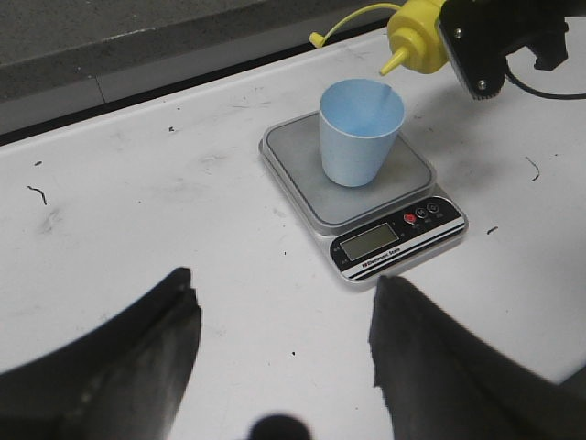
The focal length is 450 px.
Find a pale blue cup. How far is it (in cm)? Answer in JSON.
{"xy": [361, 110], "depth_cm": 43.0}
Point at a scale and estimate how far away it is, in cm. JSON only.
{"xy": [387, 225], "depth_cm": 43.6}
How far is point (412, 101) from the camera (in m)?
0.581
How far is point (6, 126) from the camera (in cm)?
50.7
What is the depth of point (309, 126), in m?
0.492
